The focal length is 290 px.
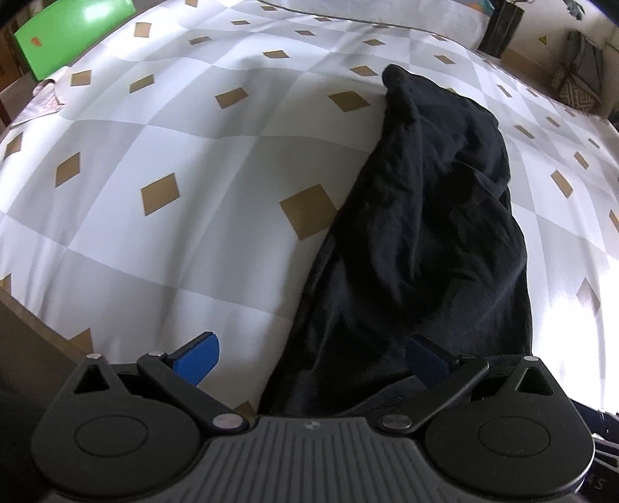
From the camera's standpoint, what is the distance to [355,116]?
0.305m

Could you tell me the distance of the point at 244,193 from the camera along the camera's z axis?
25.3cm

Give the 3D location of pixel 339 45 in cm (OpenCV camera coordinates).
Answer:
(6.2, -49.7, 50.6)

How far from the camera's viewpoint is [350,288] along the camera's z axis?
0.207 metres

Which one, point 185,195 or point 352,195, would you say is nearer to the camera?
point 352,195

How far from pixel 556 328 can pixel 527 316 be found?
0.052 m

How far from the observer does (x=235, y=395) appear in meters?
0.176

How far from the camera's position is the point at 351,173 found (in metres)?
0.261

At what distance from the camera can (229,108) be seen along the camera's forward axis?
13.31 inches

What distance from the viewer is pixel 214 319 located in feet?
0.656

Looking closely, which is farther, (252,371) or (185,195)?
(185,195)

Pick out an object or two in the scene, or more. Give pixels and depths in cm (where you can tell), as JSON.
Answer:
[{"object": "dark box", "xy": [503, 27]}, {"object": "green panel", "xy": [73, 30]}, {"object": "black garment", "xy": [433, 216], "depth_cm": 24.0}]

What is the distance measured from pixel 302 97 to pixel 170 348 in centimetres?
32.2

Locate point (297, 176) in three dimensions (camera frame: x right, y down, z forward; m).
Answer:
(-0.013, -0.085, 0.258)

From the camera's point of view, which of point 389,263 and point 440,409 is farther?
point 389,263

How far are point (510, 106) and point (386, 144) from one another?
1.655ft

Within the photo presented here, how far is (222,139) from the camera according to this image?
0.304 meters

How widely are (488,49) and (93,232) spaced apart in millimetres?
1899
